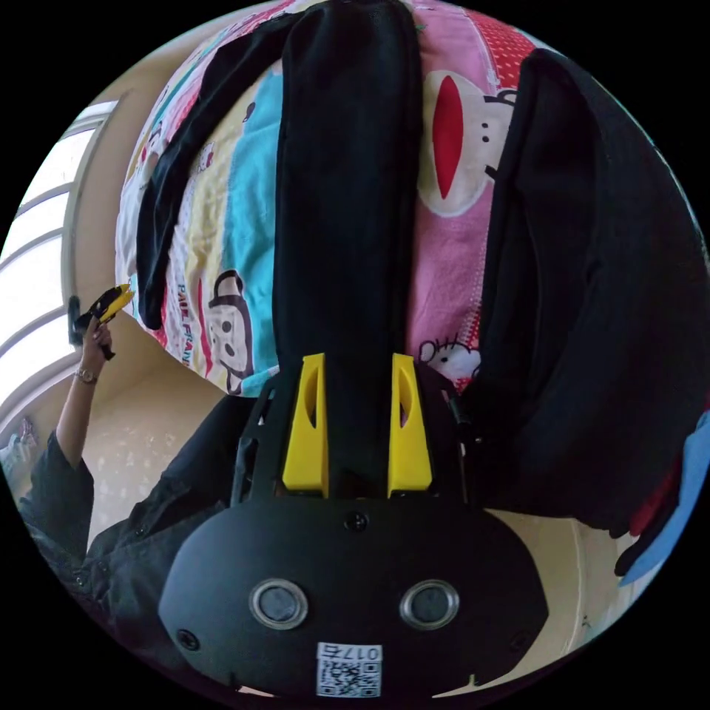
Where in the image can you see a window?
(29, 245)

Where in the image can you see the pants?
(347, 208)

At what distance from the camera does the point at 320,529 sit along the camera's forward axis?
43 millimetres

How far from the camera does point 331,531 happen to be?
4.2 centimetres

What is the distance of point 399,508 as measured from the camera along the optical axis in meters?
0.048
